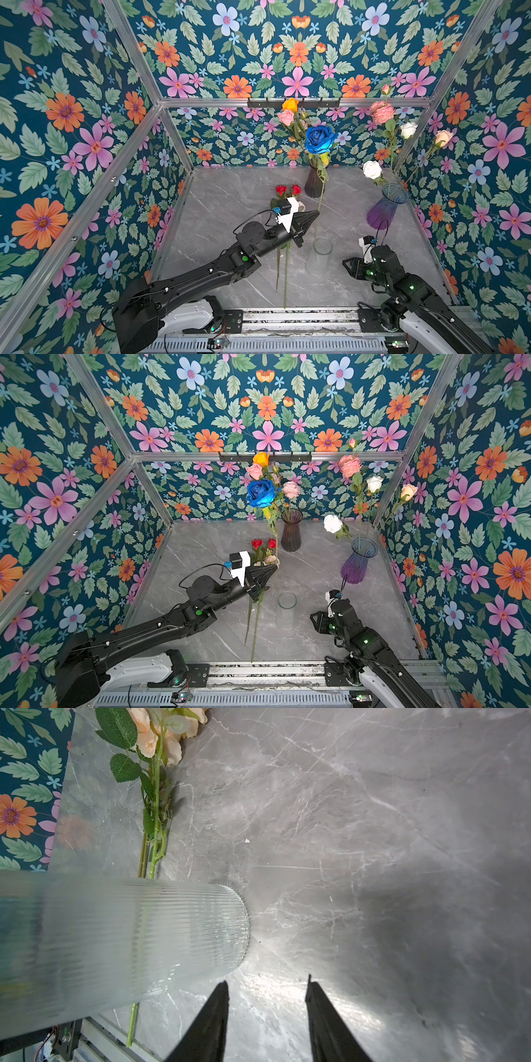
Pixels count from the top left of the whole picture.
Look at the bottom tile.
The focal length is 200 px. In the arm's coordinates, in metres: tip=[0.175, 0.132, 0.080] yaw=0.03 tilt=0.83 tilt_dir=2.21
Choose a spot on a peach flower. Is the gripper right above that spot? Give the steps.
Peach flower: pixel (159, 735)
Going straight down, the gripper lands at: (313, 962)
Gap right in the picture ≈ -0.168 m
Gap up in the picture ≈ 0.243 m
Picture right, in the arm's axes = (cos(yaw), sin(yaw)) = (cos(0.03), sin(0.03)) = (1.000, 0.030)
Picture up, in the arm's axes = (-sin(yaw), cos(yaw)) = (-0.030, 1.000)
Move = gap right × picture right + gap up × picture up = -0.168 × (1.000, 0.030) + 0.243 × (-0.030, 1.000) = (-0.175, 0.238) m
New position = tip + move = (0.175, 0.132) + (-0.175, 0.238) = (0.000, 0.370) m
Distance to move = √((-0.175)² + 0.238²) = 0.295 m
Lined up (within 0.02 m)? 0.295 ≥ 0.02, so no
